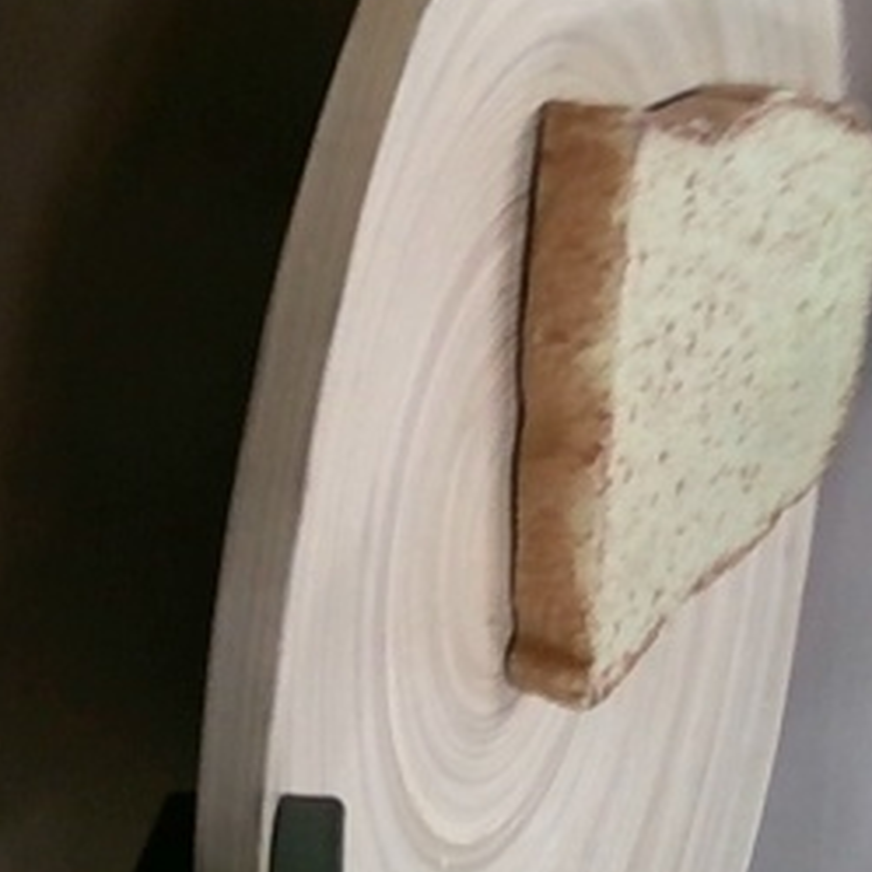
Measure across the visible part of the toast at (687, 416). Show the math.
Physical size ≈ 10.8 cm
Edges: (671, 618), (715, 85)
Size in the image = √((715 - 671)² + (618 - 85)²) = 535 px
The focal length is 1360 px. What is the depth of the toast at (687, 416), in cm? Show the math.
Distance from the camera = focal length × physical size / size in the image = 1360 × 10.8 / 535 = 27.5 cm
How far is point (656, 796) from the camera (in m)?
0.324
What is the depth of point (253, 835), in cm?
13.2
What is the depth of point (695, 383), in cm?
26.4
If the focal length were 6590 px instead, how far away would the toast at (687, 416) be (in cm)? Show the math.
Distance from the camera = focal length × physical size / size in the image = 6590 × 10.8 / 535 = 133.0 cm
